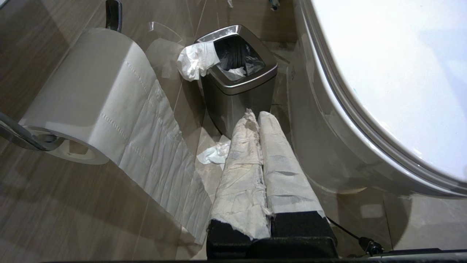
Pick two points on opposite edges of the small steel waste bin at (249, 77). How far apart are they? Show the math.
Real size ~ 21.7 cm
Endpoints: (202, 88), (276, 72)
Apparent size = sqrt((276 - 202)**2 + (88 - 72)**2) = 76 px
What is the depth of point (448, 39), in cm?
41.6
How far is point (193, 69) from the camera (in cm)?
61.7
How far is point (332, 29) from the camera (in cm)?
43.9
